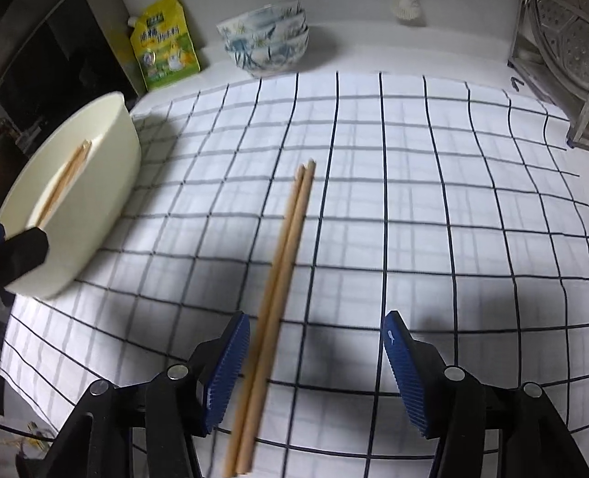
The spot at pixel <255, 402> vs the spot at pixel <403, 267>, which is nearer the lens? Answer in a sentence. The spot at pixel <255, 402> is the nearer one.
Tell me if the spot at pixel <208, 460> is nearer to the camera than 20 cm. Write 1 for yes and 0 for no. 1
How far apart are the spot at pixel <486, 70> and the spot at pixel <99, 160> in real space, point to point? Round it. Tell me briefly. About 50 cm.
